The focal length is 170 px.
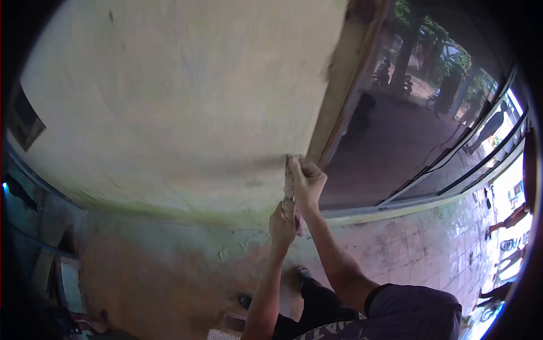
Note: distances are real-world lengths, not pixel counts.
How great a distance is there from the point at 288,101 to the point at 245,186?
0.35 m

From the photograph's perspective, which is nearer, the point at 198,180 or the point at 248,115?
the point at 248,115

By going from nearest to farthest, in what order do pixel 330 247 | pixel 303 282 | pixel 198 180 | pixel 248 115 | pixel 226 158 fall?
pixel 248 115, pixel 330 247, pixel 226 158, pixel 198 180, pixel 303 282

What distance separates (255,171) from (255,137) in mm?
146

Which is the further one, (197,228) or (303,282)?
(197,228)

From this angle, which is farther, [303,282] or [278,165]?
[303,282]

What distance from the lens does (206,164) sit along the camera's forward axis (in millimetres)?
417

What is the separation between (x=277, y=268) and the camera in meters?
0.38

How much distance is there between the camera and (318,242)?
0.38m

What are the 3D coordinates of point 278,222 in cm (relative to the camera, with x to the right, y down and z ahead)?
(1.7, 12.7, 42.1)

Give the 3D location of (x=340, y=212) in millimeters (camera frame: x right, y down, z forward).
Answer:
(441, 268, 1039)

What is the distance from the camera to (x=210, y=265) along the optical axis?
118.4 cm

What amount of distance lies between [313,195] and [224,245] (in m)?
1.16

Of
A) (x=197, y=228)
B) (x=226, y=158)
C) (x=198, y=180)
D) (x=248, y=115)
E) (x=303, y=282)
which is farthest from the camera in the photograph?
(x=197, y=228)

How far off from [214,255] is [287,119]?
4.286 feet

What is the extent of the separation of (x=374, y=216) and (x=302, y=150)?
1150 mm

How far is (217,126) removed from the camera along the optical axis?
303 millimetres

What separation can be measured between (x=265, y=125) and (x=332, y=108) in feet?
0.44

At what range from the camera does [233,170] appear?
45.9 cm

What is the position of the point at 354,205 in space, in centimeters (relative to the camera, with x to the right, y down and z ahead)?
(103.8, 43.0, 197.5)

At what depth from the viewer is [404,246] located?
126.2cm

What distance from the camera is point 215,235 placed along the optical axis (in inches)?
51.00

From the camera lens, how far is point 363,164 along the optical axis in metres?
1.74
